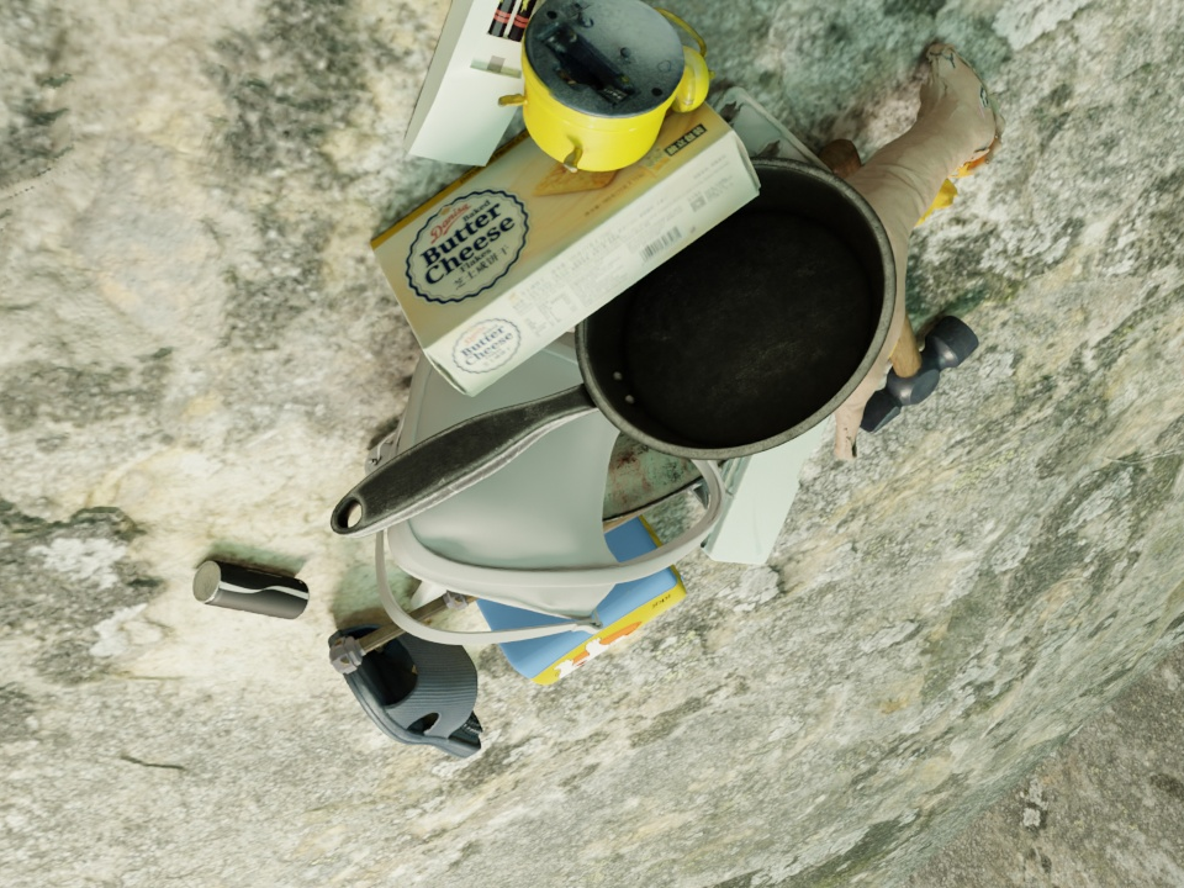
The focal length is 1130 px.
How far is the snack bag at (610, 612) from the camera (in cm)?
101.3
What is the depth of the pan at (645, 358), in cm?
65.2
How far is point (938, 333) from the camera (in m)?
0.89
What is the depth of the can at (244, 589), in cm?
82.1
